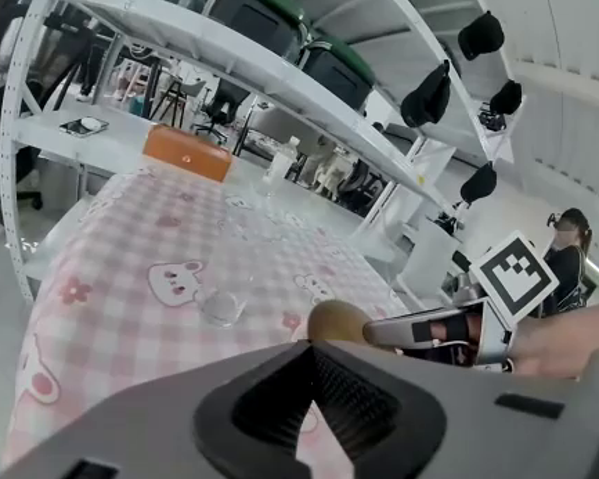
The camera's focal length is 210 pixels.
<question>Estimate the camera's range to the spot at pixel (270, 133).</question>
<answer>The depth is 46.6 inches.</answer>
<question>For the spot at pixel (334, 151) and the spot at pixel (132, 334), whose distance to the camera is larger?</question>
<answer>The spot at pixel (334, 151), I'd say.</answer>
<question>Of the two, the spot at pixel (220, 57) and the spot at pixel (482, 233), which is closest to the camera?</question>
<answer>Looks like the spot at pixel (220, 57).</answer>
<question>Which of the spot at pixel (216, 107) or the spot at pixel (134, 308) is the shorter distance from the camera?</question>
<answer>The spot at pixel (134, 308) is the nearer one.</answer>
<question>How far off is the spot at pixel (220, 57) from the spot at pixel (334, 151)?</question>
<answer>~128.4 inches</answer>
